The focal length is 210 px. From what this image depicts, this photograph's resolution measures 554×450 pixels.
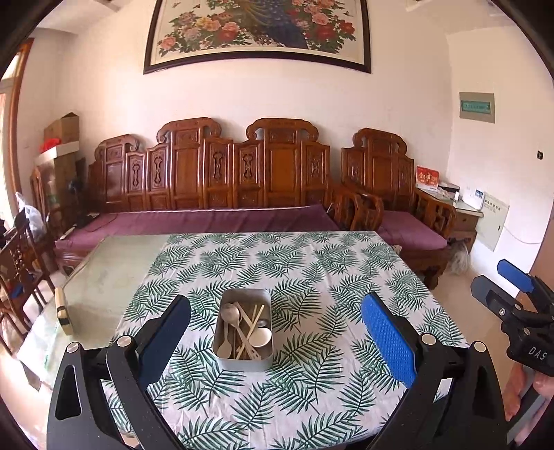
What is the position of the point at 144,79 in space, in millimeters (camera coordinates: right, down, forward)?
(-1069, -1261, 1120)

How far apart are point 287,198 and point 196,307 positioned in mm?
1148

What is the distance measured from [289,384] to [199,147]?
5.002 ft

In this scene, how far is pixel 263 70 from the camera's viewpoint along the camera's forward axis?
1.223 metres

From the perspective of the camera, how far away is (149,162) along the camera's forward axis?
4.543 ft

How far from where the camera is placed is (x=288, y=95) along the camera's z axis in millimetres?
1327

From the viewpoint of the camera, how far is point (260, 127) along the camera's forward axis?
1.382 meters

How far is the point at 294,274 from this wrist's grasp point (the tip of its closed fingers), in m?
0.559

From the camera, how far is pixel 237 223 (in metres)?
1.283

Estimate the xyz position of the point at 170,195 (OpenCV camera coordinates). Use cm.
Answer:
(-80.7, -30.6, 145.9)

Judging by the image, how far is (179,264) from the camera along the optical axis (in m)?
0.697

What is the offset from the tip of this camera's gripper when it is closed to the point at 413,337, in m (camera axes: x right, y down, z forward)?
(0.060, 0.009, -0.060)

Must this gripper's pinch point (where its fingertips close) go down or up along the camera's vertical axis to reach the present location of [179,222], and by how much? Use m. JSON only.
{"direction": "up", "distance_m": 0.123}

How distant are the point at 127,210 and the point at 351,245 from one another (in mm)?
1677

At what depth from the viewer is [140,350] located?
6.4cm

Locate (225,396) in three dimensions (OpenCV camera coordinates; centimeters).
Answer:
(-9.8, 31.2, 31.7)

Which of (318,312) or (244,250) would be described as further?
(244,250)

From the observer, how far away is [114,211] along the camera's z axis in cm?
143.4

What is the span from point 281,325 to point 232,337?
125 mm

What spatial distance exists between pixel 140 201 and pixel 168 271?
44.93 inches

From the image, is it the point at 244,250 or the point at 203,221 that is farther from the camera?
the point at 203,221

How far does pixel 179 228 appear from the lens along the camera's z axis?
1.192 meters

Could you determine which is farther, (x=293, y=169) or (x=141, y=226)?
(x=293, y=169)

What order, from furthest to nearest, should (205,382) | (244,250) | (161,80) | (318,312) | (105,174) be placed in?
(105,174) > (161,80) > (244,250) > (318,312) > (205,382)

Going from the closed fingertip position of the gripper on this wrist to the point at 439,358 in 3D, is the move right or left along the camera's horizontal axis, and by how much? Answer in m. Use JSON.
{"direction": "right", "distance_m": 0.064}

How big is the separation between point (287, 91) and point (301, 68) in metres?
0.232

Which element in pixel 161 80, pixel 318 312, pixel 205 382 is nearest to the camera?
pixel 205 382
